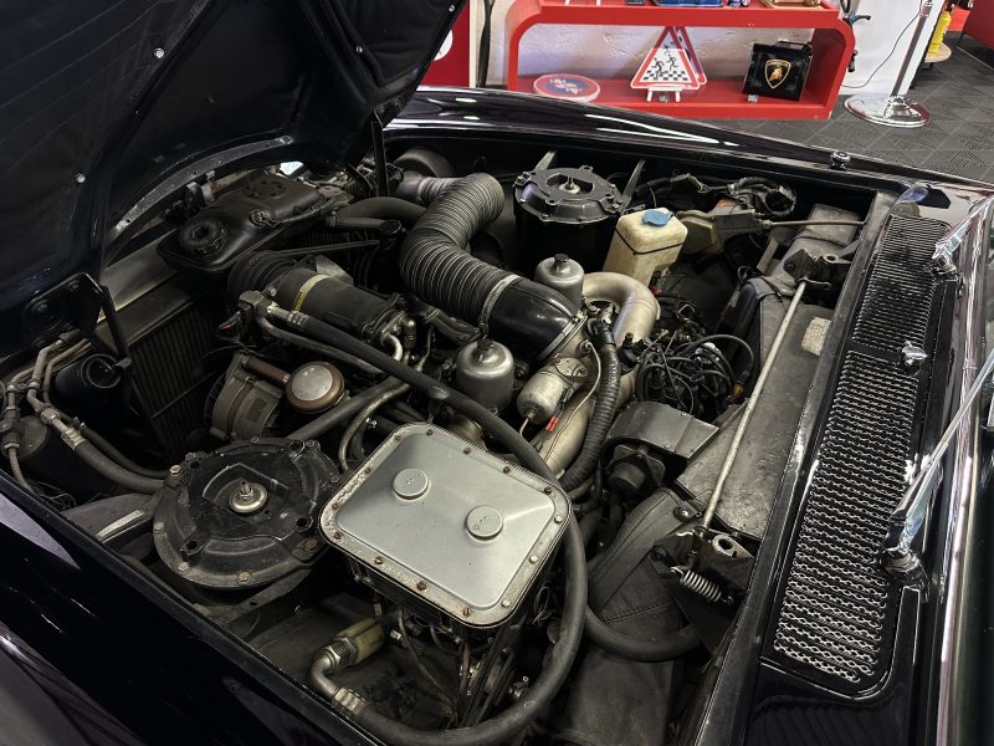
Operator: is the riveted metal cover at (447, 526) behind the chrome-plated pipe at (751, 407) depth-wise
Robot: no
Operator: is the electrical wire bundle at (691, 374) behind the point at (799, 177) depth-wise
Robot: no
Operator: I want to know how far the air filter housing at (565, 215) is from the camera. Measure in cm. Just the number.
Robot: 150.8
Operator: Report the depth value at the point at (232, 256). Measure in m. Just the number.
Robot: 1.331
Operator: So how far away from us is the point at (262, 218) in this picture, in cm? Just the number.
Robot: 137.2
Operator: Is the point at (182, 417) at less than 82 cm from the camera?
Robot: no
